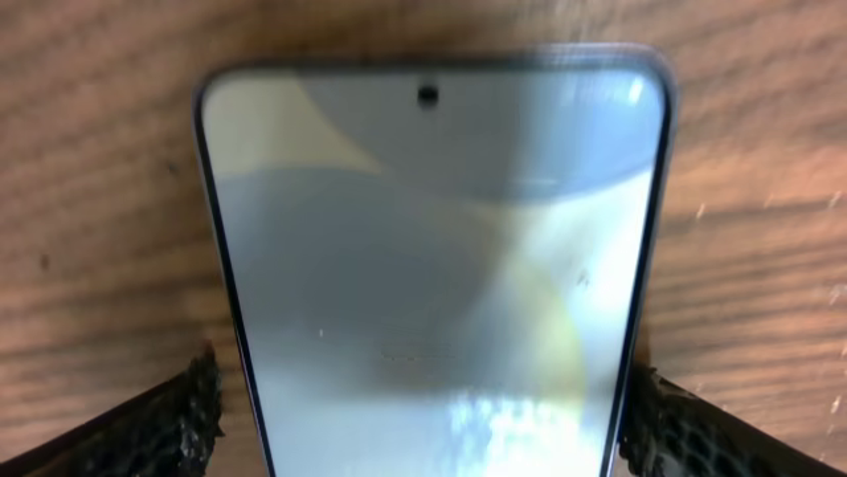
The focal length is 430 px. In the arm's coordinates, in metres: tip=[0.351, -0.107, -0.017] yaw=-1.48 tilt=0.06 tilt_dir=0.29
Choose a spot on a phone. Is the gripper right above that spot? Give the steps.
Phone: pixel (433, 187)
Spot straight below the gripper: (420, 391)
Offset right in the image ~ 0.002 m
Offset up in the image ~ 0.048 m
Image right, in the arm's axes = (cos(yaw), sin(yaw)) = (cos(-1.48), sin(-1.48)) = (0.091, -0.996)
Image up, in the arm's axes = (-sin(yaw), cos(yaw)) = (0.996, 0.091)
Move = offset right * image right + offset up * image up = 0.002 * (0.091, -0.996) + 0.048 * (0.996, 0.091) = (0.048, 0.002) m
Goal = tip + move = (0.351, -0.107) + (0.048, 0.002) = (0.399, -0.105) m
Distance to move = sqrt(0.048**2 + 0.002**2) = 0.048 m
Lined up (within 0.02 m)? 0.048 >= 0.02, so no
